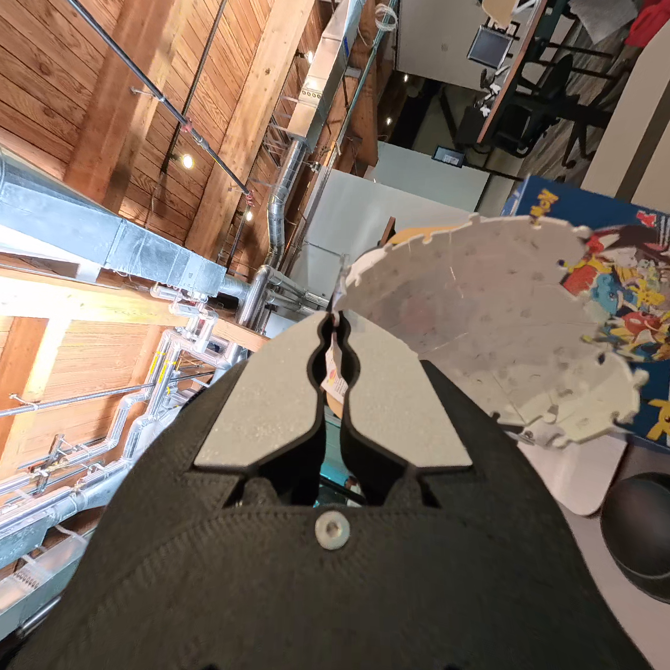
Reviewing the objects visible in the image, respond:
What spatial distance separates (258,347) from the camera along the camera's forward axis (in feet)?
9.824

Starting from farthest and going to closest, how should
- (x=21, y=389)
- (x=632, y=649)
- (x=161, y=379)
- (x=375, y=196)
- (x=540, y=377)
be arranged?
1. (x=375, y=196)
2. (x=161, y=379)
3. (x=21, y=389)
4. (x=540, y=377)
5. (x=632, y=649)

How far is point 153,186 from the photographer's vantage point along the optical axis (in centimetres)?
264.7

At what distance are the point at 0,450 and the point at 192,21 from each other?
3.751 meters

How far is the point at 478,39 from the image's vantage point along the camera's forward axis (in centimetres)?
249.7

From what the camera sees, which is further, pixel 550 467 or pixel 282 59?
pixel 282 59

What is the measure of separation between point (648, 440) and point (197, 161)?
3.784m

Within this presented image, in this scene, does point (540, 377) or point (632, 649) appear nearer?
point (632, 649)

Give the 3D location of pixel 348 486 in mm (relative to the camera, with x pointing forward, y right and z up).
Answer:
(4316, 212, -2323)

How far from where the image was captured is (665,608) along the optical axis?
0.201m

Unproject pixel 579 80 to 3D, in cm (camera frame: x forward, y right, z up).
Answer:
(295.9, 257.3, 267.6)

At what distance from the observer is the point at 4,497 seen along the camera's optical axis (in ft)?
6.989

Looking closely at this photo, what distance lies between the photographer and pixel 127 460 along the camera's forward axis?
2.852m

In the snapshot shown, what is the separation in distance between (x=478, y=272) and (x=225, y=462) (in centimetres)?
15.6

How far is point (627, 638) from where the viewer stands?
0.041m

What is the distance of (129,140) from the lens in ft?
6.395

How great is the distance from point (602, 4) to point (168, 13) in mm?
3276

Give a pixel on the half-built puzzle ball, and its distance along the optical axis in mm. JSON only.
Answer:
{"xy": [482, 315], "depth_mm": 167}
